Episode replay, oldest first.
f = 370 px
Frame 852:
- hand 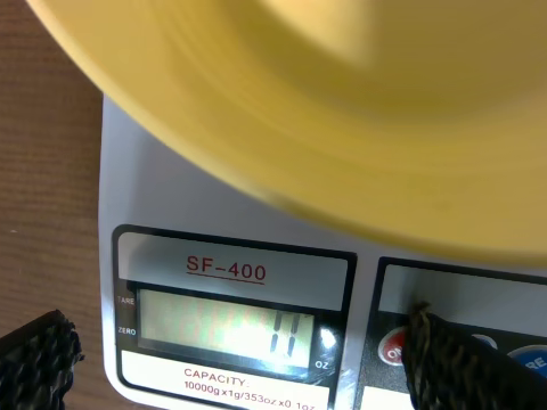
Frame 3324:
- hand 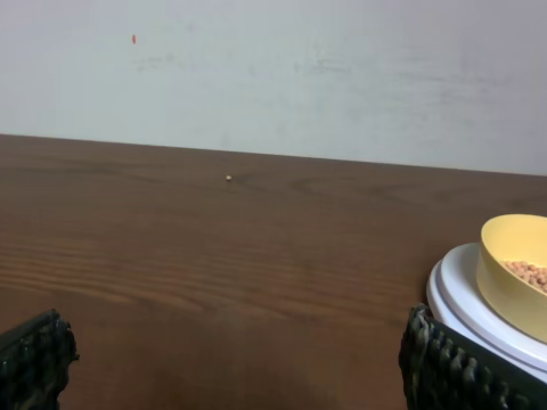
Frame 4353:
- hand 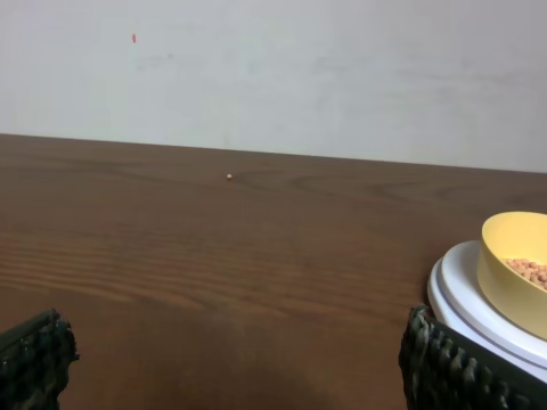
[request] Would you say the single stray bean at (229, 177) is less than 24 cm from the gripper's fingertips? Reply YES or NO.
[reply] NO
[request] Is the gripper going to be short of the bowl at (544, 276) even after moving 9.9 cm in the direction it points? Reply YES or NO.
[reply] YES
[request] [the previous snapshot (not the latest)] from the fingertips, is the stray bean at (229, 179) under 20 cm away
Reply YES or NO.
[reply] NO
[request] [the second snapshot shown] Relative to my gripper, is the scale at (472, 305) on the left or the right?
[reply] Right
